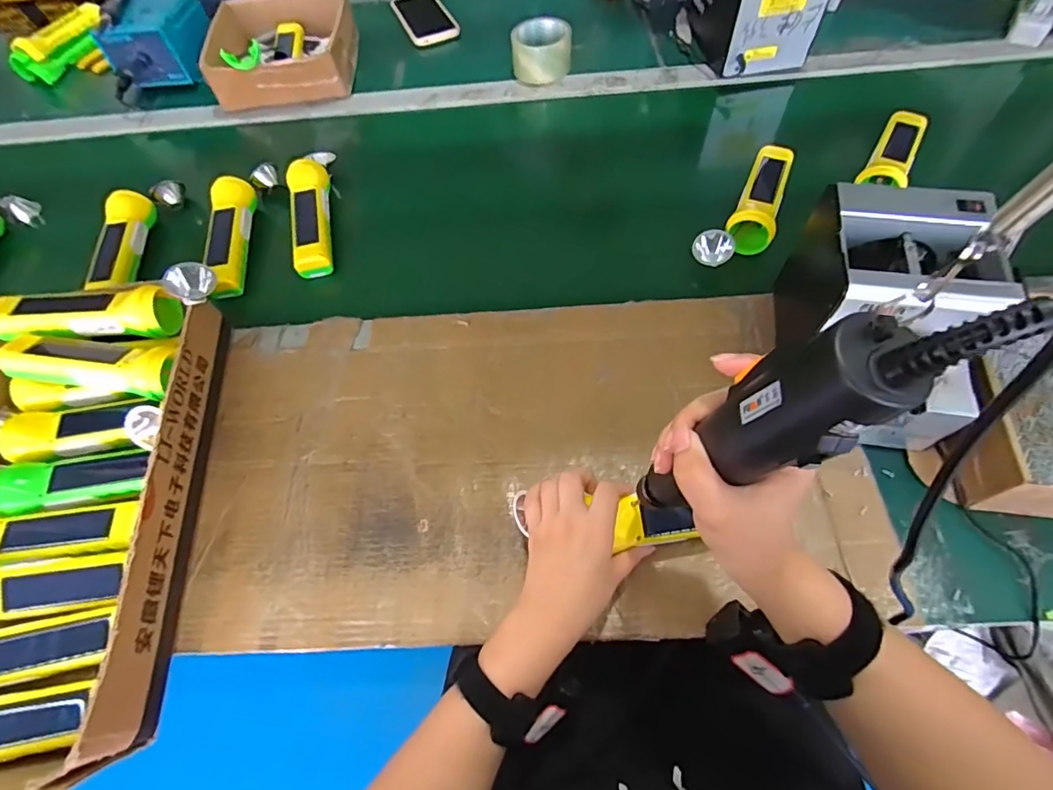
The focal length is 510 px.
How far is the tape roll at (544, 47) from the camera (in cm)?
77.7
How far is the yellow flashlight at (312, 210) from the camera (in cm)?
64.1
